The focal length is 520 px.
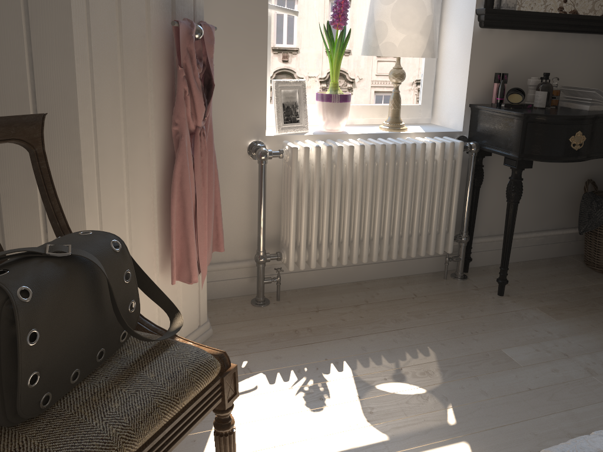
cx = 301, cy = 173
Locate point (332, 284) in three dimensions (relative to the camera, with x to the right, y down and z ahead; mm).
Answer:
(141, 507, 2376)

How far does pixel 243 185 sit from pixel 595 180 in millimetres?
1919

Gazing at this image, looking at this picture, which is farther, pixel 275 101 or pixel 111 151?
pixel 275 101

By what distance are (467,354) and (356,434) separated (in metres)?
0.61

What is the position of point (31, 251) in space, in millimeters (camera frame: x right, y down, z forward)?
(-424, 122, 815)

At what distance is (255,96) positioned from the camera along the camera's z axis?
6.80 ft

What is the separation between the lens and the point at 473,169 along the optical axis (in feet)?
7.77

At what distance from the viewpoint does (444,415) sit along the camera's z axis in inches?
60.6

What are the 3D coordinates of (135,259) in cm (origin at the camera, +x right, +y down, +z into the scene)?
(-49, 25, 153)

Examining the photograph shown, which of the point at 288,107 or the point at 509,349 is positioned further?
the point at 288,107

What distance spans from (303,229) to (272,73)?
2.38ft

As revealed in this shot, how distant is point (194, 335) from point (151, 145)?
2.37 feet

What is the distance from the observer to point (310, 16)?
2330 mm

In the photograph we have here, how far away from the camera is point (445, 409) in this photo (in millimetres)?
1566

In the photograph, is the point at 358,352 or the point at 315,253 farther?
the point at 315,253

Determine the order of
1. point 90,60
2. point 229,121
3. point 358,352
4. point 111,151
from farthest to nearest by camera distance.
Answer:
point 229,121 → point 358,352 → point 111,151 → point 90,60

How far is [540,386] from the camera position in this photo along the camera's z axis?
1690 mm

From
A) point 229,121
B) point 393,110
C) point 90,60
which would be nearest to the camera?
point 90,60

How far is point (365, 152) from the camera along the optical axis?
7.05ft

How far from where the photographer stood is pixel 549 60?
2499 mm

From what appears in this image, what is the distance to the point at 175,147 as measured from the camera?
5.16 ft

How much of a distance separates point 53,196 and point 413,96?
6.19 ft

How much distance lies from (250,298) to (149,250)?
2.46 feet
